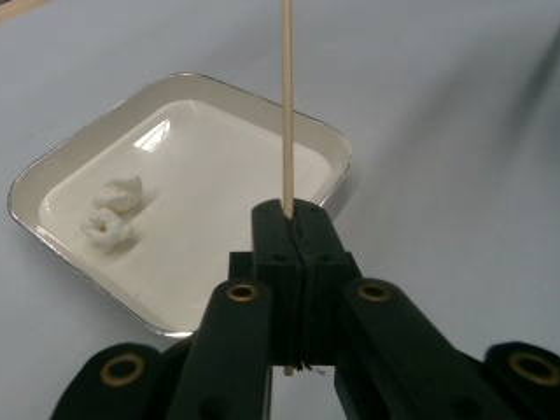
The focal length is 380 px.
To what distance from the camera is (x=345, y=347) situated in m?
0.069

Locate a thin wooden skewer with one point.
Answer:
[287, 112]

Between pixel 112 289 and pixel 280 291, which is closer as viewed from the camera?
pixel 280 291

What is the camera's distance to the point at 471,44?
32.5cm

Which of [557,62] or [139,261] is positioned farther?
[557,62]

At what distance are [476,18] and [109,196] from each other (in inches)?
13.87

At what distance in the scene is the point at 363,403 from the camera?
63 millimetres

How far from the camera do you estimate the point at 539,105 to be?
10.77 inches

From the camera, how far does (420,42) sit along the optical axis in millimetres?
326

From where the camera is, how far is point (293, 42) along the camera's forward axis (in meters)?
0.323

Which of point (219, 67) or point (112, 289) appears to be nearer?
point (112, 289)

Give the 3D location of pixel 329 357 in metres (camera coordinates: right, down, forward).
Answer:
(0.010, 0.029, 0.075)

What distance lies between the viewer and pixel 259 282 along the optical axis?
0.074 metres

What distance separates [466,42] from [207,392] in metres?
0.360

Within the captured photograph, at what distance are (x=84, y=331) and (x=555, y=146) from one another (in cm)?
28.6

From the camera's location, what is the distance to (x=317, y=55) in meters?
0.311

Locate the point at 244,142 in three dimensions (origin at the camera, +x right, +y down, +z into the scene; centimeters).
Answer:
(-2.3, -4.3, 24.1)

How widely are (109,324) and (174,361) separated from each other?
0.414ft
